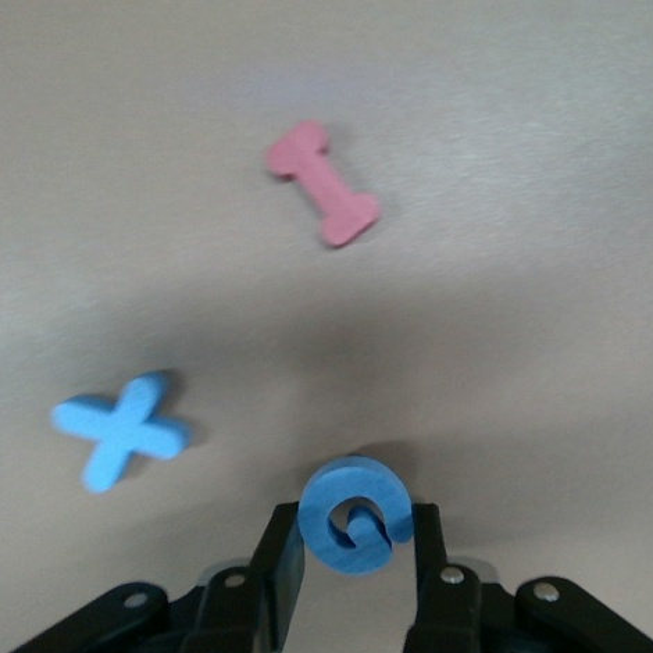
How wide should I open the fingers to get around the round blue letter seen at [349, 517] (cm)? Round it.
3
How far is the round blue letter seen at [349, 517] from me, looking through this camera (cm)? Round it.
15
